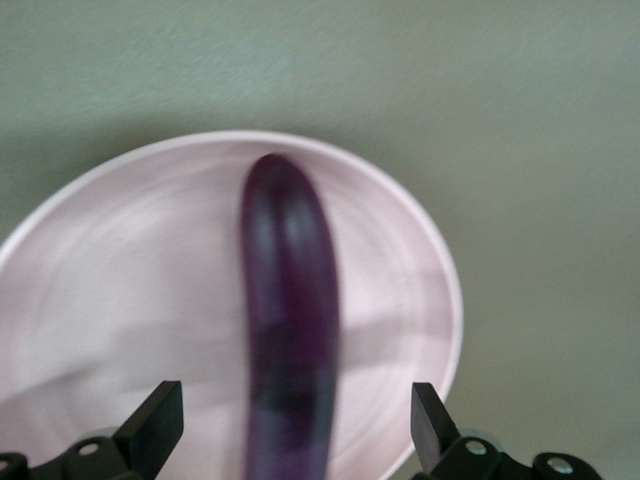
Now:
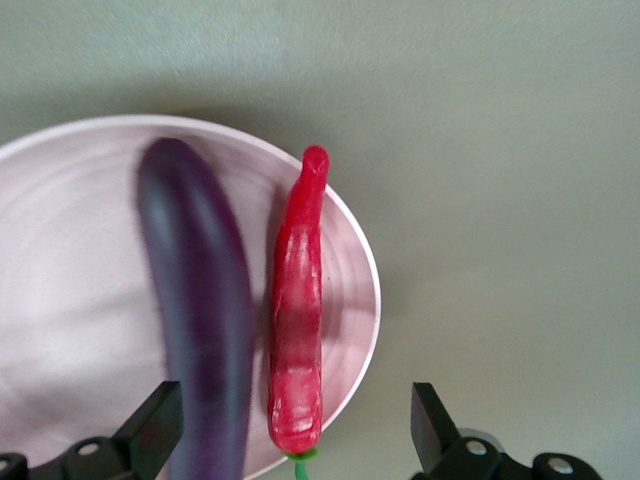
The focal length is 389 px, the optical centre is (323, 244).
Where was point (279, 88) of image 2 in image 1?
[362, 110]
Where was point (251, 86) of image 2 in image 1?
[335, 108]
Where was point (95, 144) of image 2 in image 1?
[186, 162]
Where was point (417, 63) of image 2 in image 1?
[494, 88]
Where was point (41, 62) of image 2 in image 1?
[136, 81]
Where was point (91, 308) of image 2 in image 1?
[161, 335]
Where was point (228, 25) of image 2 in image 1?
[317, 47]
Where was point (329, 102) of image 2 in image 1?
[409, 125]
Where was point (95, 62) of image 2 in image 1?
[187, 81]
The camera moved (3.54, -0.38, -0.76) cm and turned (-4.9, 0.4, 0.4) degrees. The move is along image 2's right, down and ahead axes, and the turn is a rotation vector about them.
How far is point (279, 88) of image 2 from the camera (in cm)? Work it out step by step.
Match in image 1: (362, 110)
Lens distortion: small
With the camera's turn undone = (362, 110) rotated by (4.9, -0.4, -0.4) degrees = (359, 71)
Disparity in x = 359 - 279 = 80 px
Pixels from centre = 359 - 323 = 36 px
Depth = (focal length · move right - pixels from centre · move ahead) / disparity = (389 · 3.54 - 36 · (-0.76)) / 80 = (1377.06 - (-27.36)) / 80 = 1404.42 / 80 = 17.6 cm
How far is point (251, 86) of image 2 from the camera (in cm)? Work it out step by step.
Match in image 1: (335, 108)
Lens distortion: small
With the camera's turn undone = (335, 108) rotated by (4.9, -0.4, -0.4) degrees = (332, 69)
Disparity in x = 332 - 251 = 81 px
Pixels from centre = 332 - 323 = 9 px
Depth = (focal length · move right - pixels from centre · move ahead) / disparity = (389 · 3.54 - 9 · (-0.76)) / 81 = (1377.06 - (-6.84)) / 81 = 1383.9 / 81 = 17.1 cm
